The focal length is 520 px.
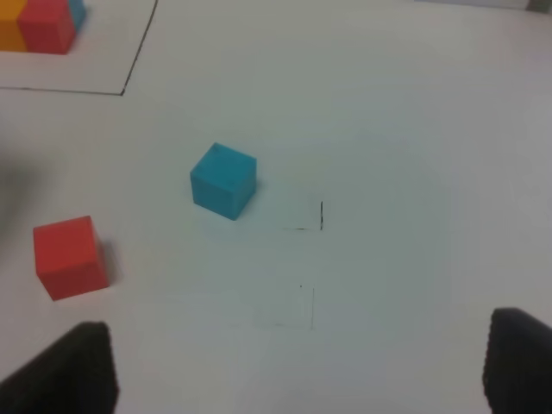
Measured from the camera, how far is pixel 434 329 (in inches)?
15.08

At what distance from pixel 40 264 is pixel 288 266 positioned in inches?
7.09

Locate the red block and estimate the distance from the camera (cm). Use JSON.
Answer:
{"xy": [70, 255], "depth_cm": 36.6}

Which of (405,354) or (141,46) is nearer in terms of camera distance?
(405,354)

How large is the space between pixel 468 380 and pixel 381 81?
32.8 centimetres

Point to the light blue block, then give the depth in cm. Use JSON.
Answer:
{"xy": [222, 180], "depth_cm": 41.6}

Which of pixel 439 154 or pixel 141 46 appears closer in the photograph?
pixel 439 154

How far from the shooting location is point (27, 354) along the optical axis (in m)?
0.361

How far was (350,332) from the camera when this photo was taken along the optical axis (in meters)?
0.379

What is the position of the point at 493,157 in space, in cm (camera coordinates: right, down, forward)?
(20.9, -5.0, 49.8)

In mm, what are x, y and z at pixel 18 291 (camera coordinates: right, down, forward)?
(-190, 61, 391)

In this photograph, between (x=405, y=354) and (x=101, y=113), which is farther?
(x=101, y=113)

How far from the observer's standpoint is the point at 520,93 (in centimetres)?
55.9

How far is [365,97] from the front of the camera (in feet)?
1.794

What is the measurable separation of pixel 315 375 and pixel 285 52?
373 mm

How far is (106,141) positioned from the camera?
0.491 metres

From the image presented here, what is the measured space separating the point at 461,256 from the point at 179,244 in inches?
9.04

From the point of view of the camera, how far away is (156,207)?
1.460ft

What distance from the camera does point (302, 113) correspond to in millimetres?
527
